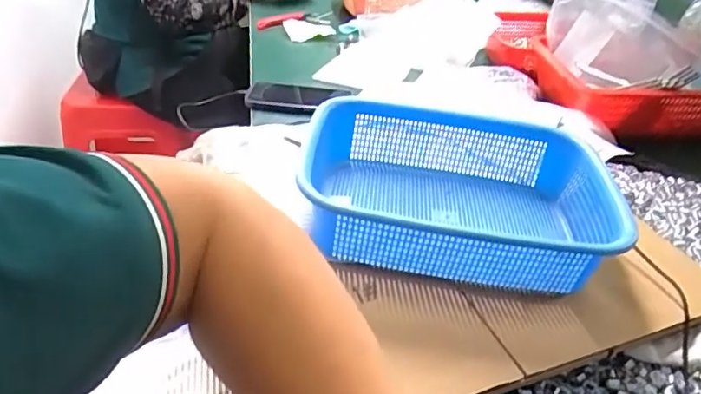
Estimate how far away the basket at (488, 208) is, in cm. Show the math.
Edges: (296, 176), (636, 225)
Physical span ≈ 32.7 cm
Apparent span = √((636 − 296)² + (225 − 176)²) = 344 px
Focal length ≈ 540 px
Distance = focal length × physical span ÷ apparent span = 540 × 32.7 ÷ 344 = 51.3 cm
